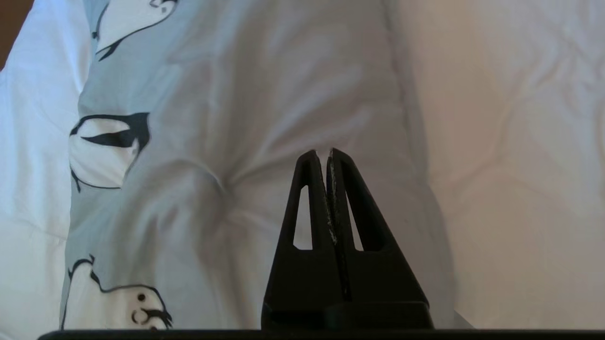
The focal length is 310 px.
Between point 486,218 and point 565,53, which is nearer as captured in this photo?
point 486,218

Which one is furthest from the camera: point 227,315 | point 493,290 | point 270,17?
point 493,290

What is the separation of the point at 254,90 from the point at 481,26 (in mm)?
330

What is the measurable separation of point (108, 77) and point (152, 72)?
0.06 m

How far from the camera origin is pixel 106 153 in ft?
0.71

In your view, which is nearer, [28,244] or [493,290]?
[493,290]

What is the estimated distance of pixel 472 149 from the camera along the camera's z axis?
0.32 meters

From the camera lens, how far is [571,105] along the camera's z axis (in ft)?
1.07

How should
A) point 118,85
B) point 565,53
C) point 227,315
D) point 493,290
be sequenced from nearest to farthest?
point 227,315
point 118,85
point 493,290
point 565,53

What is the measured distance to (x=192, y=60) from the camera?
0.18 meters

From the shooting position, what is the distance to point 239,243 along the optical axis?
174 millimetres

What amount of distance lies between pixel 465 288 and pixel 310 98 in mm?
241

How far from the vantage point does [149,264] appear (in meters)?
0.17

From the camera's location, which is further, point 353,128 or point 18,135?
point 18,135

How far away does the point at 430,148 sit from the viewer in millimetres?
329

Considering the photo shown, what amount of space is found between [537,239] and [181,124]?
334mm

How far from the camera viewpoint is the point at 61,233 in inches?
13.58

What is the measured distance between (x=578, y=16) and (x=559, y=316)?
0.34 metres

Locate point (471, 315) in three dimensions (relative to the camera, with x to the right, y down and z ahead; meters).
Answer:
(0.158, 0.136, 0.281)

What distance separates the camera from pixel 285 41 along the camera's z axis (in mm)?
191

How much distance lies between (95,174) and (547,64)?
46.2 cm

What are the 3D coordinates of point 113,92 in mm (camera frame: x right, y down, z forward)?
(-140, -58, 224)

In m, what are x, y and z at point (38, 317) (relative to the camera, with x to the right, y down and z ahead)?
(-0.288, 0.160, 0.330)
